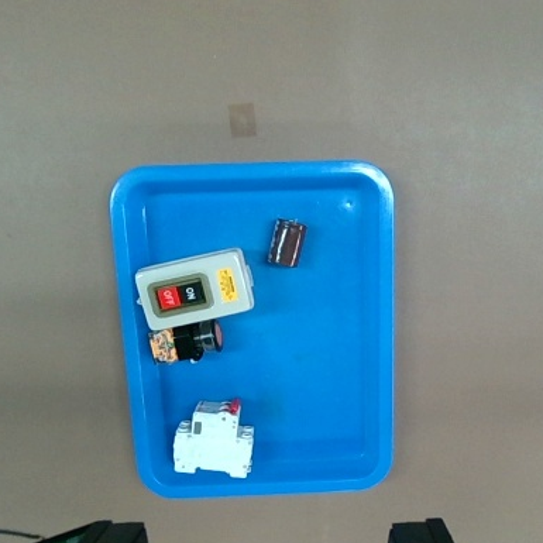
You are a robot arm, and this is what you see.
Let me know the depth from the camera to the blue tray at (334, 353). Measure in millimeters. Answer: That's 570 mm.
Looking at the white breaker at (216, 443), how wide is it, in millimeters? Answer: About 79 mm, judging by the image.
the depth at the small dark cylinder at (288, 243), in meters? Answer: Roughly 0.520 m from the viewpoint.
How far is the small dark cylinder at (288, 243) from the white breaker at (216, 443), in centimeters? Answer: Best guess: 21.0 cm.
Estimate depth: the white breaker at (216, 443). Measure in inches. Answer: Depth: 21.6 in.
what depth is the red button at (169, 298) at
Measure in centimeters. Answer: Looks like 49.5 cm.
